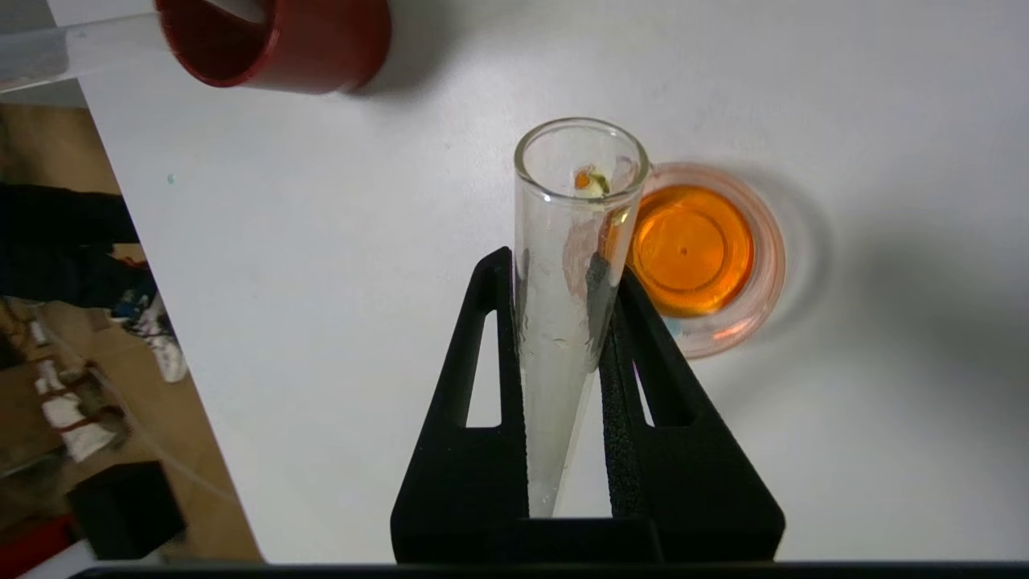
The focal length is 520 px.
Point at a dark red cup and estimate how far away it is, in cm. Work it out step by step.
Location: (312, 53)
Opposite edges: (170, 47), (388, 47)
Apparent size = 388 - 170 = 218 px
Real size: about 10.8 cm
Distance from the camera = focal length * real size / apparent size = 520 * 10.8 / 218 = 25.8 cm
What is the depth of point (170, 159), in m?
0.401
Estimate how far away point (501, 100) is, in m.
0.288
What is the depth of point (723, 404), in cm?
27.7
